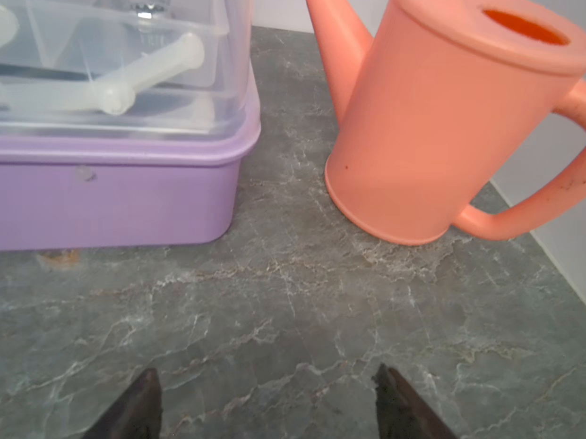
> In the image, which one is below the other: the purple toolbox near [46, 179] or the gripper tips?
the gripper tips
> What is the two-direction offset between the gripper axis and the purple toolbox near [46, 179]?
left 91 mm; up 40 mm
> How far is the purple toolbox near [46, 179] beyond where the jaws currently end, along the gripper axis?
59 mm
